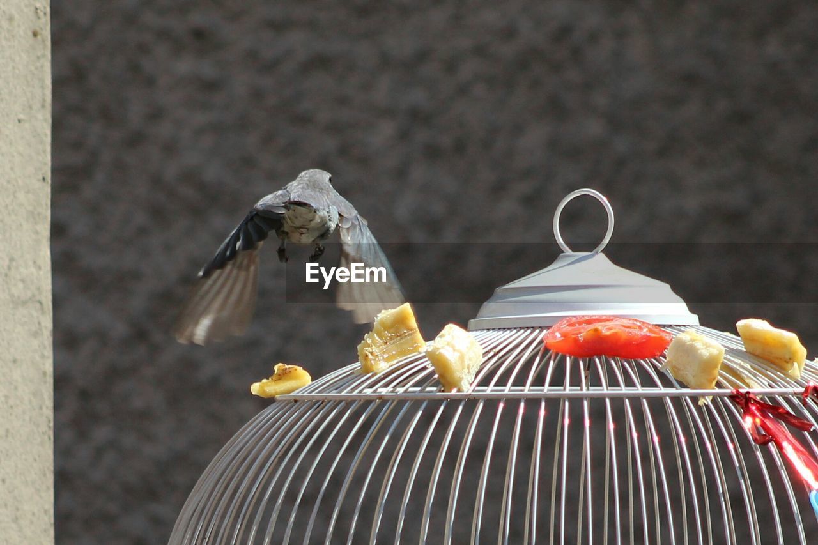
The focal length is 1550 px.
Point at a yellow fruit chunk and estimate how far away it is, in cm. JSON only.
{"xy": [390, 340], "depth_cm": 77.7}
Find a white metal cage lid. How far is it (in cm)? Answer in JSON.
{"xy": [581, 289], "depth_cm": 76.6}
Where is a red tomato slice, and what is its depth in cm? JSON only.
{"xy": [606, 337], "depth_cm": 71.8}
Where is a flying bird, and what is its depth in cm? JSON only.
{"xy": [288, 225], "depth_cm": 86.9}
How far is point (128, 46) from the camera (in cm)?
122.0
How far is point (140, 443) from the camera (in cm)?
120.6
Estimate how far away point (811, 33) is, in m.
1.194
